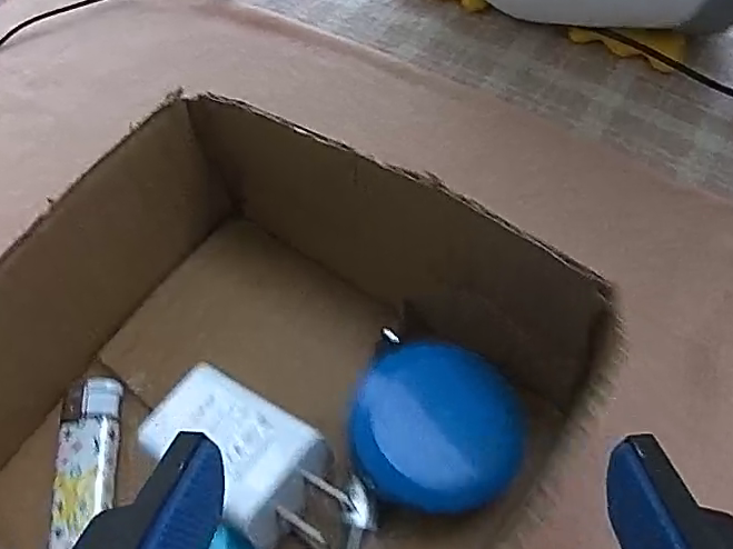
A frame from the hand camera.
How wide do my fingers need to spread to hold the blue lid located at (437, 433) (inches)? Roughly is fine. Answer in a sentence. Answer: The width of the blue lid located at (437, 433) is 2 in.
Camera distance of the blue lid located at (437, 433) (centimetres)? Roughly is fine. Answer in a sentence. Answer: From where the picture was taken, the blue lid located at (437, 433) is about 18 cm away.
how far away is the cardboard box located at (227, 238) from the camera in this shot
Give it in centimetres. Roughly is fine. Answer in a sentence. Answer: The cardboard box located at (227, 238) appears at a camera distance of 26 cm.
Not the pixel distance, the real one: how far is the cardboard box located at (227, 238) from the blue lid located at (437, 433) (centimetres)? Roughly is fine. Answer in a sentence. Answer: The cardboard box located at (227, 238) and the blue lid located at (437, 433) are 12 cm apart.
